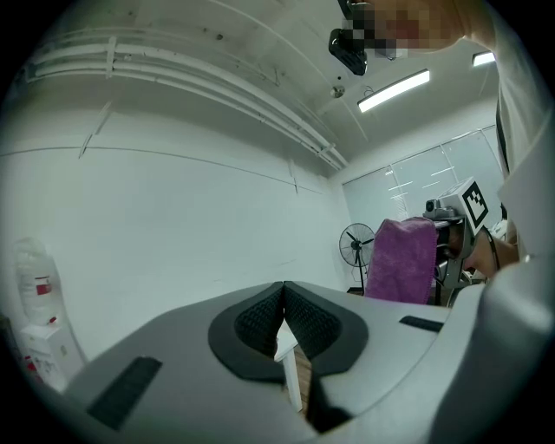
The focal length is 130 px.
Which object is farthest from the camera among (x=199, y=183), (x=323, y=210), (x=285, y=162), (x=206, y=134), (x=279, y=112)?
(x=323, y=210)

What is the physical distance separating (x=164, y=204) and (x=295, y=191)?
1.602 metres

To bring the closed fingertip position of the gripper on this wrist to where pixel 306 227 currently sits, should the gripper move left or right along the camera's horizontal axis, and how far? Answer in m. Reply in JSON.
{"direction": "right", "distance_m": 0.385}

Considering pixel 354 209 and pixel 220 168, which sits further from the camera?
pixel 354 209

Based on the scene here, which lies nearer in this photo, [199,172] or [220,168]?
[199,172]

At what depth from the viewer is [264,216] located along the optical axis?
1.422 m

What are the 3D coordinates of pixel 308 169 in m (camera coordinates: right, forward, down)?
(0.556, 2.415, -0.971)

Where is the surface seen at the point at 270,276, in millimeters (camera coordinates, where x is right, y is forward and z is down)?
(-87, 1265, 577)

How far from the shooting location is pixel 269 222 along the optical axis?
4.731 feet

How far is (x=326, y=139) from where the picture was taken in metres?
2.491

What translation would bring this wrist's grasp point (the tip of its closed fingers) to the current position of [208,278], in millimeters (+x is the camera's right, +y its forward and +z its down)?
(-555, 775, 404)

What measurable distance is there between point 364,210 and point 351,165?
3.343ft

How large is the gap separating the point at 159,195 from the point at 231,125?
4.149 ft

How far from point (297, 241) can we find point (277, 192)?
692 millimetres

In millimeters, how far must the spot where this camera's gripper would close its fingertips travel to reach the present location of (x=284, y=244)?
1423

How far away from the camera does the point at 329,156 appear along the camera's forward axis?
225.8 cm

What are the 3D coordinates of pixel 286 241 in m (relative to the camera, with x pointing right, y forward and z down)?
(0.083, 1.539, 0.262)

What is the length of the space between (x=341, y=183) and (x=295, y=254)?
6.632 feet

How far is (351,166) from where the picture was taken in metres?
2.511

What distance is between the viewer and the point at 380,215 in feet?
6.984

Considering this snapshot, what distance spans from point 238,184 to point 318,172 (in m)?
2.029

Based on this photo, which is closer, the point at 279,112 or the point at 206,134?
the point at 206,134

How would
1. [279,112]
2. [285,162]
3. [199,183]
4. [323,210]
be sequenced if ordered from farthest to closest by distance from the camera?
1. [323,210]
2. [285,162]
3. [279,112]
4. [199,183]

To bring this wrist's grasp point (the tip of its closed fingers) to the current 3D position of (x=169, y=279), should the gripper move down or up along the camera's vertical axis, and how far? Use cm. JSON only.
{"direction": "down", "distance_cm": 36.4}

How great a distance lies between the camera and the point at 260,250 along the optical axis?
1276 millimetres

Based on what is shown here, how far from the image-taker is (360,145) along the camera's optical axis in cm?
234.5

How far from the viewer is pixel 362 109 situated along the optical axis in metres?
1.341
